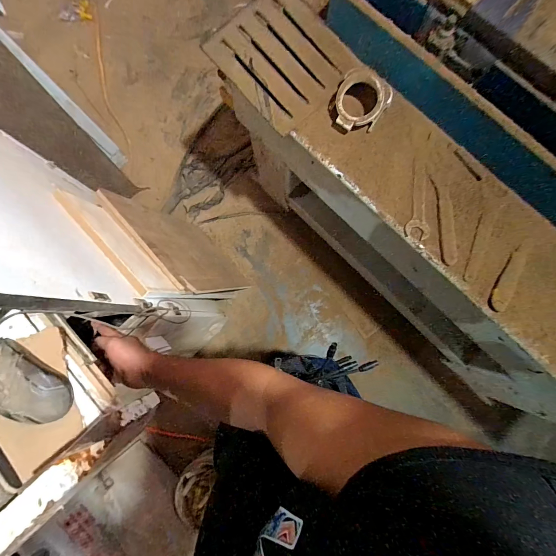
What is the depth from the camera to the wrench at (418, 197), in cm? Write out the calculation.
Opposite edges: (425, 166), (413, 242)
True size across the line of sight: about 18.7 cm
Size in pixels = sqrt((425 - 413)^2 + (242 - 166)^2) = 77 px
Focal length: about 310 px
Depth = focal length * true size / size in pixels = 310 * 18.7 / 77 = 75.3 cm
